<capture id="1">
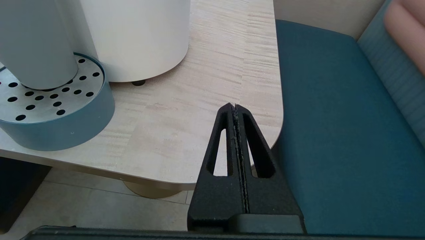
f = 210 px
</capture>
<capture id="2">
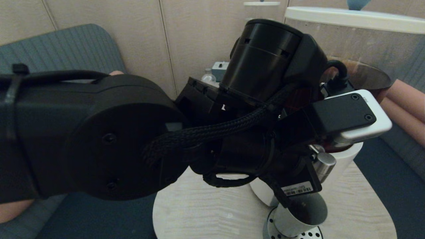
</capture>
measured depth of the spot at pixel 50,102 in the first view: 22.9 cm.
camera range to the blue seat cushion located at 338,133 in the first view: 70.3 cm.
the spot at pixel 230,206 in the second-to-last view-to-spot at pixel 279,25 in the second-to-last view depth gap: 107.6 cm.
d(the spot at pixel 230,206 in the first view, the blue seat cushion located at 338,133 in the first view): 75.6 cm.
